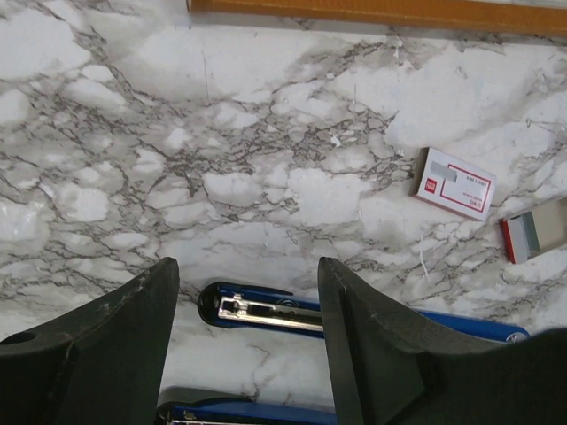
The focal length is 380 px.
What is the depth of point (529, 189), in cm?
33.1
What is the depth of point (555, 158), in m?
0.339
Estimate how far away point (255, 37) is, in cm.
26.2
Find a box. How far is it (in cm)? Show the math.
Position in the image: (451, 185)
Edges: (444, 208), (462, 161)
Span in pixels = √((462 − 444)² + (208 − 161)²) = 50 px
Physical span ≈ 4.0 cm
Depth = focal length × physical span ÷ span in pixels = 380 × 4.0 ÷ 50 = 30.4 cm
